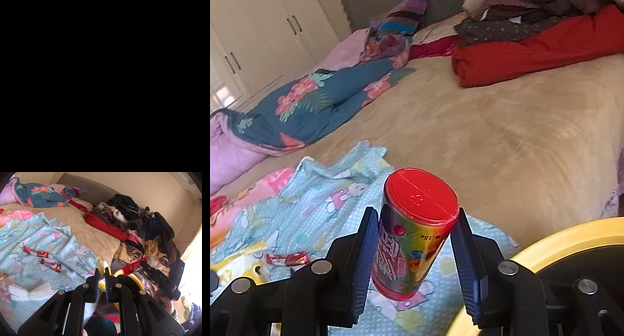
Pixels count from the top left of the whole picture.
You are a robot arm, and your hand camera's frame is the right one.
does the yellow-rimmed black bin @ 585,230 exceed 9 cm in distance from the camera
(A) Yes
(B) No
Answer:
A
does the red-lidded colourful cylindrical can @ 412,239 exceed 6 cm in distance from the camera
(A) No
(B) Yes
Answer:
B
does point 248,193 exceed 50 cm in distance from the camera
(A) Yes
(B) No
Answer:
A
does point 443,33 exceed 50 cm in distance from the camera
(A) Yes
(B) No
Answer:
A
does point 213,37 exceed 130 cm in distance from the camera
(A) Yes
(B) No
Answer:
A
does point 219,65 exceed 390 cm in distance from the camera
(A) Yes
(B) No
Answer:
B
